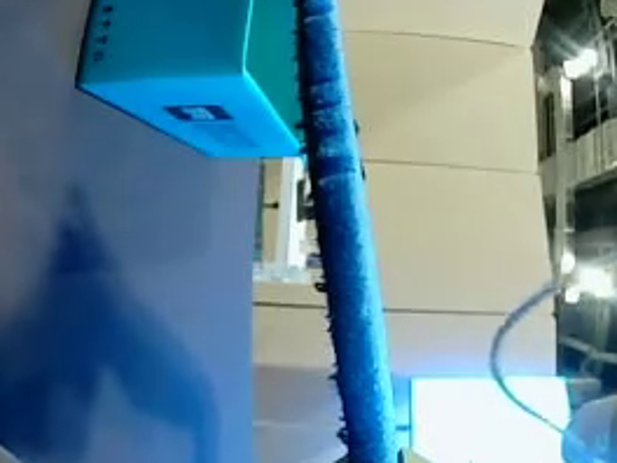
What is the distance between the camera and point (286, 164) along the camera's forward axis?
1.813 metres

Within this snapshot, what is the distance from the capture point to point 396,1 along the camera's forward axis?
2.536 m

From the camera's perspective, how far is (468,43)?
2664 millimetres

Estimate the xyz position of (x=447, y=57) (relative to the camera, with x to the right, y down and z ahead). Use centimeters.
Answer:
(77.1, -101.6, 264.8)

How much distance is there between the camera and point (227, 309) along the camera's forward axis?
0.837 meters

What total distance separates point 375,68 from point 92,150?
2494 mm

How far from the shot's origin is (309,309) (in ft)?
7.477

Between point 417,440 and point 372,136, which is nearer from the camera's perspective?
point 417,440

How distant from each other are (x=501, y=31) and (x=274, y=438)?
2.554 m

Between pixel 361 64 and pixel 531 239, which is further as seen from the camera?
pixel 361 64

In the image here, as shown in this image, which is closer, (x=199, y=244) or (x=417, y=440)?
(x=199, y=244)

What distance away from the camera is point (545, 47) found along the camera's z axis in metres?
6.047

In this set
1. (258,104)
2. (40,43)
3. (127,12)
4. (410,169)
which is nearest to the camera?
(40,43)

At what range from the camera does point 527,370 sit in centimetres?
202.4

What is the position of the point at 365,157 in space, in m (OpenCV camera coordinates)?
(0.292, -0.384, 2.542)

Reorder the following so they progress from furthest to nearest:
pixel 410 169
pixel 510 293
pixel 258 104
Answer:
1. pixel 410 169
2. pixel 510 293
3. pixel 258 104

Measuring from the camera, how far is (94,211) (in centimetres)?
40.2

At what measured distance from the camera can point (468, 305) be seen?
221.8 cm

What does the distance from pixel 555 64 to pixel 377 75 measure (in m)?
4.809

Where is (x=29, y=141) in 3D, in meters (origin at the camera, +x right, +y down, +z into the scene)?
(-0.197, -0.064, 0.302)

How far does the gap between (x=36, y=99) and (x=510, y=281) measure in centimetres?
227.6

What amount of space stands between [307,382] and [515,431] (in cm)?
94.6

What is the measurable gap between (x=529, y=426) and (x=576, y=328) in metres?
4.930
